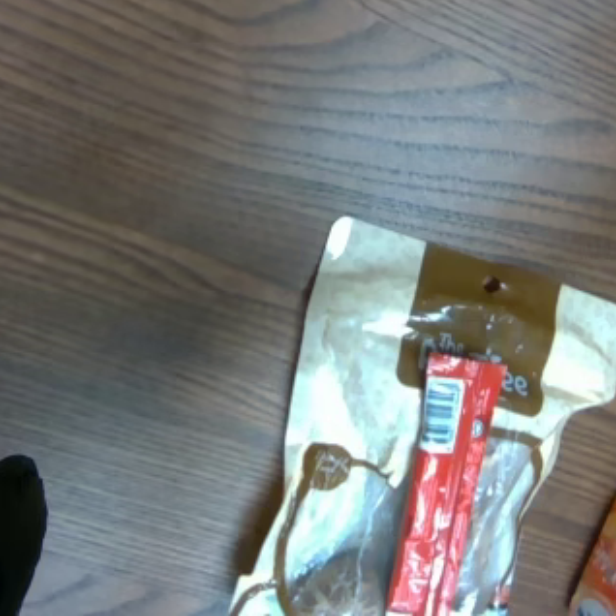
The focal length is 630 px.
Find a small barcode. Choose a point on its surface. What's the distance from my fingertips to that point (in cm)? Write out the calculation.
Where the fingertips would meet: at (359, 491), depth: about 9.5 cm
Small barcode: at (442, 403), depth: about 26.4 cm
Forward = object depth - fingertip depth = 26.4 - 9.5 = 16.9 cm
Right of the fingertips: about 3.3 cm
Down from the fingertips: about 2.3 cm
Total distance = sqrt(forward^2 + right^2 + down^2) = sqrt(16.9^2 + 3.3^2 + 2.3^2) = 17.4 cm
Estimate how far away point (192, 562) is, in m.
0.298
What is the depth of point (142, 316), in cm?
27.4
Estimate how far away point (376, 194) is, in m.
0.282
